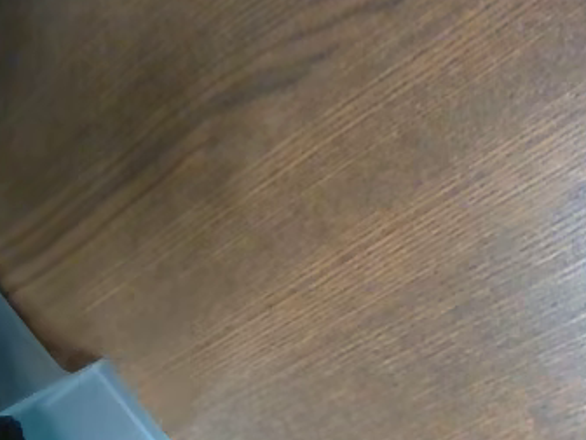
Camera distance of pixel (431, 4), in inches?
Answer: 8.9 in, roughly.
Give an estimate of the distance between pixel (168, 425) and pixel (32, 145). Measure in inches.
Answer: Somewhere around 5.9 in.
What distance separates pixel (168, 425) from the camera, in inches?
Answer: Somewhere near 11.0 in.
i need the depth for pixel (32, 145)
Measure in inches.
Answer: I'd say 10.7 in.
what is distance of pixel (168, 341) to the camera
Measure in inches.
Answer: The depth is 10.7 in.
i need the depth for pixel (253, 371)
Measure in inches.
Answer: I'd estimate 10.4 in.
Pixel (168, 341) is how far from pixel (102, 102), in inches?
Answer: Roughly 4.6 in in a straight line.
